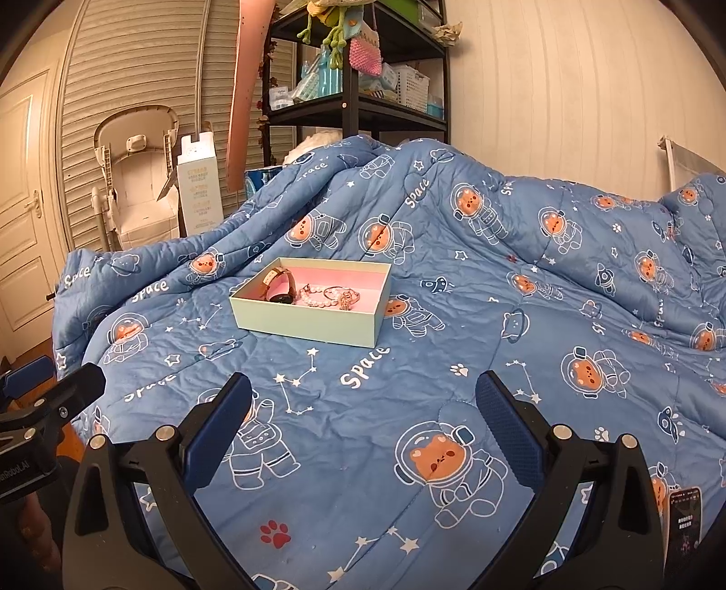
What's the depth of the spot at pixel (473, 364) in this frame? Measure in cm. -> 30.0 cm or so.
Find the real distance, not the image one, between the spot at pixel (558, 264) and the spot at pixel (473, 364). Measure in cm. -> Roughly 32.7 cm in a straight line.
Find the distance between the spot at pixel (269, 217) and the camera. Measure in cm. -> The depth is 50.3 cm.
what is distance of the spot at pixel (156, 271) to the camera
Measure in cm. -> Looks like 39.8 cm.
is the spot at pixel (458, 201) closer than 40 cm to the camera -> No.
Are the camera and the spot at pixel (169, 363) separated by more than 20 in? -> No.
